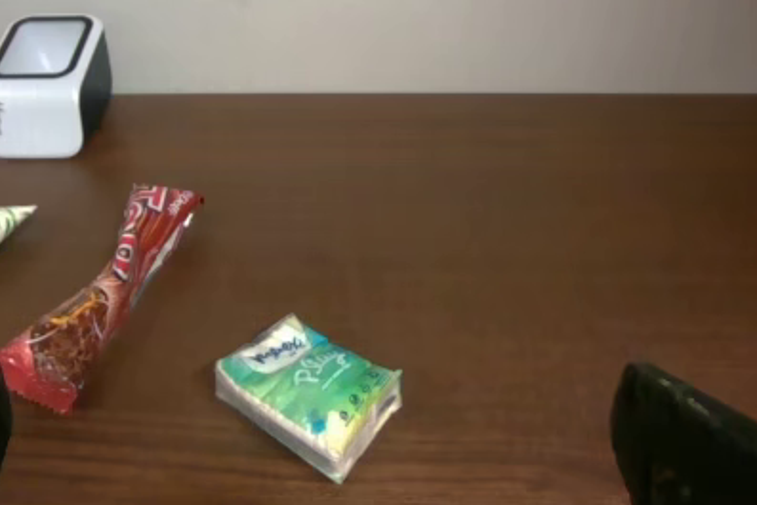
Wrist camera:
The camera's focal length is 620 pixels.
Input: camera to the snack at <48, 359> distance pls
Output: 304mm
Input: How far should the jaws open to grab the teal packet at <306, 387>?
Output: 49mm
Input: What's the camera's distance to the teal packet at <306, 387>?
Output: 274mm
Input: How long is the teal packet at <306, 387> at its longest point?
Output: 71mm
